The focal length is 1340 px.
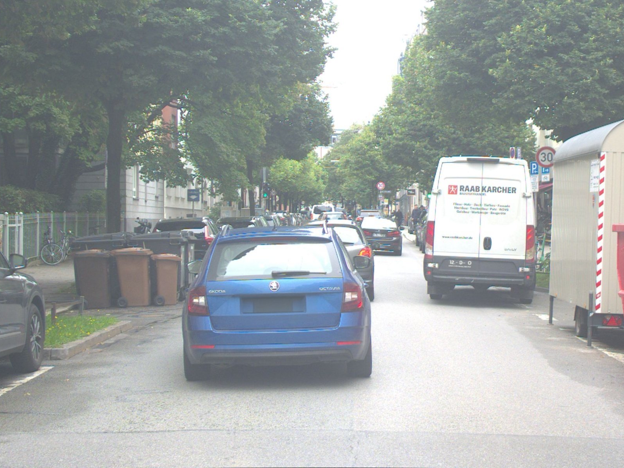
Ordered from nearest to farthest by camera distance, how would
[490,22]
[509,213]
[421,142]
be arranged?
[509,213] → [490,22] → [421,142]

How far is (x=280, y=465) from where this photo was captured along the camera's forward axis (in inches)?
326

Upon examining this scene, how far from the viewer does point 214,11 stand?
82.5 feet

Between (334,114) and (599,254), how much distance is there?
2012 inches

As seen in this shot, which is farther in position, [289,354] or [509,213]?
[509,213]

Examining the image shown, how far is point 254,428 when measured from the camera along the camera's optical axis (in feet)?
31.3

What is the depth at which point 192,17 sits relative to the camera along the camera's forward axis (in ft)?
82.8

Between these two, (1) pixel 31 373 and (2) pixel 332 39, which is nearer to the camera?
(1) pixel 31 373

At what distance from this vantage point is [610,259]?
16170mm

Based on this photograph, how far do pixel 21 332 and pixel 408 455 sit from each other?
204 inches

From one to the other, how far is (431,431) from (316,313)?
6.46ft

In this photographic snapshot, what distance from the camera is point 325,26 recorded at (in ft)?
92.3

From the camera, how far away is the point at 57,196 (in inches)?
1666

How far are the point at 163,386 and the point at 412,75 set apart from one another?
5728 cm

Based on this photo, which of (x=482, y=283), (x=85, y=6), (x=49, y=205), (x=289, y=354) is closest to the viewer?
(x=289, y=354)

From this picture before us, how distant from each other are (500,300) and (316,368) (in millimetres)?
14625

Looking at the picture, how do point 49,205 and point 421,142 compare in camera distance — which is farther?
point 421,142

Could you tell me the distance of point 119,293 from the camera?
79.4 feet

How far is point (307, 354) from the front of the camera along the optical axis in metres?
11.3

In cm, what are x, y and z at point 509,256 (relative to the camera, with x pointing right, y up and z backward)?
(348, -39, -2358)

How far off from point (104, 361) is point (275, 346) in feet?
12.2

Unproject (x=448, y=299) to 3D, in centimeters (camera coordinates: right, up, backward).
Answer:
(258, -123, -2536)

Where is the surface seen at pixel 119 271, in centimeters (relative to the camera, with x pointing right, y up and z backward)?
(-348, -68, -2422)
